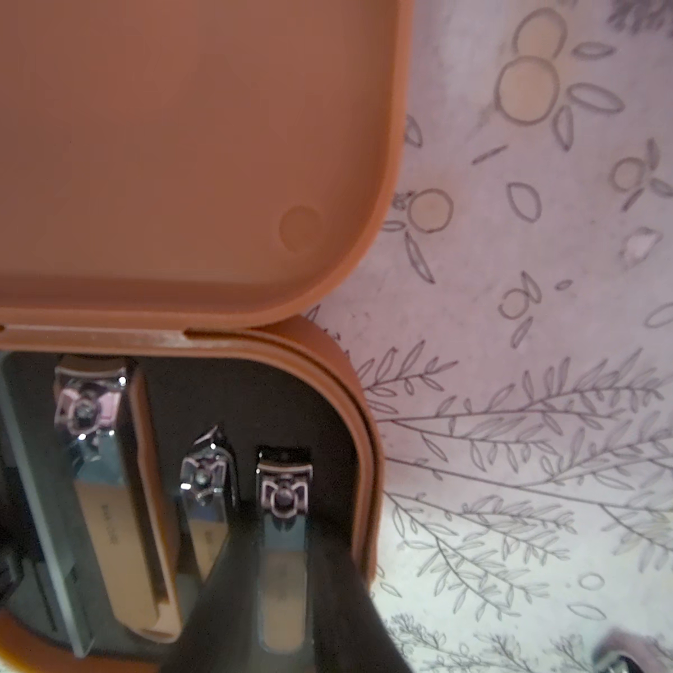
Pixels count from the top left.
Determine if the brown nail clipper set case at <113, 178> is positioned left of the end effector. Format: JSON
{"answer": true}
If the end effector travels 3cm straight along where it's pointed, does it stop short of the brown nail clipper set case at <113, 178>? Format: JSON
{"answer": false}
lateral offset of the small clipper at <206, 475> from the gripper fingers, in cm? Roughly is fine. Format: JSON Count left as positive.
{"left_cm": 2}
